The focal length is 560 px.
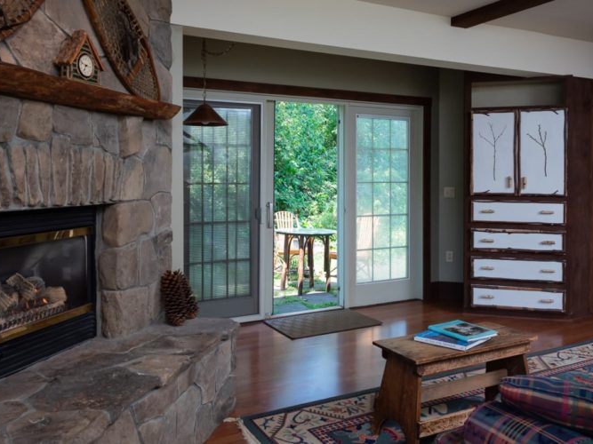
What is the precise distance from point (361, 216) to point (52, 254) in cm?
340

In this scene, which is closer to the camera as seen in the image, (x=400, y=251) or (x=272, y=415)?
(x=272, y=415)

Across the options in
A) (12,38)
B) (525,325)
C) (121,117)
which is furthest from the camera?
(525,325)

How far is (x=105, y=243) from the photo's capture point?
2.72 meters

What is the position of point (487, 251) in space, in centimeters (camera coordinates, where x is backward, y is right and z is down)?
(-504, 173, 27)

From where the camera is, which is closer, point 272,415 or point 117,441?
point 117,441

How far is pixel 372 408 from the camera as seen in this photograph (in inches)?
117

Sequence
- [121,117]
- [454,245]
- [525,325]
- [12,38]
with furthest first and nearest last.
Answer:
[454,245]
[525,325]
[121,117]
[12,38]

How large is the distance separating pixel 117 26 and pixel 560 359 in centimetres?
341

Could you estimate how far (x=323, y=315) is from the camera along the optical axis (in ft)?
16.7

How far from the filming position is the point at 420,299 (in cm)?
576

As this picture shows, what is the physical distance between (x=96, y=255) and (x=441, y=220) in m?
3.80

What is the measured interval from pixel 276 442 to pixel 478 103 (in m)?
3.87

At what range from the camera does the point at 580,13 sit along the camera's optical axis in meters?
4.15

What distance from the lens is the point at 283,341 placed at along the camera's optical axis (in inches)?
168

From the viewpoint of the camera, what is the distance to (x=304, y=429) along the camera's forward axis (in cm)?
273

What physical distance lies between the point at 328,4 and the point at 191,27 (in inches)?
38.9

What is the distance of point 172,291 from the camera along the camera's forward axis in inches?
117

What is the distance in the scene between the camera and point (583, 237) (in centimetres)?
501

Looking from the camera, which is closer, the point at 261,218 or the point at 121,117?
the point at 121,117

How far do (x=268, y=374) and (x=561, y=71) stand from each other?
3.63 m

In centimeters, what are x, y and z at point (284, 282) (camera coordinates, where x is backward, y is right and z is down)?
(-648, -13, 71)

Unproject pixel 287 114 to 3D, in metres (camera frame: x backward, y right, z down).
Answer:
(-9.07, -0.14, -1.75)
